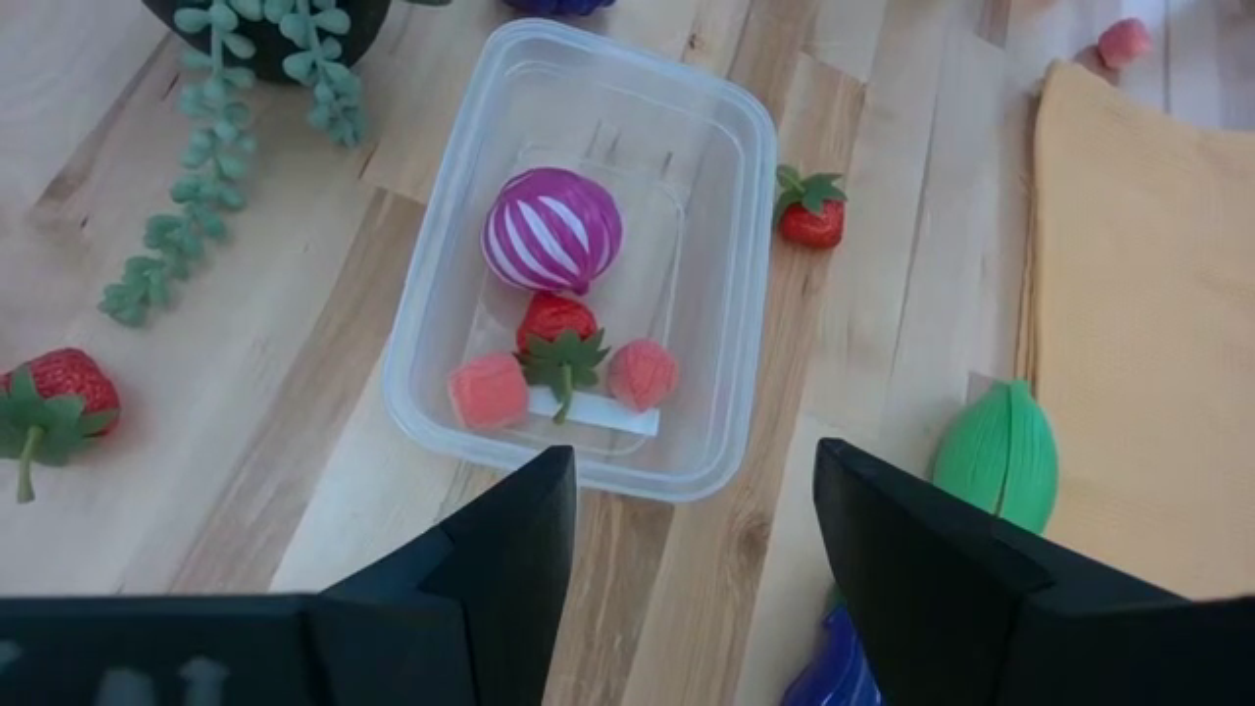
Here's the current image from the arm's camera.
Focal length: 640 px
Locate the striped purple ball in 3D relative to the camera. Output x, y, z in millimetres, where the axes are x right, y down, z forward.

-29, -43, 225

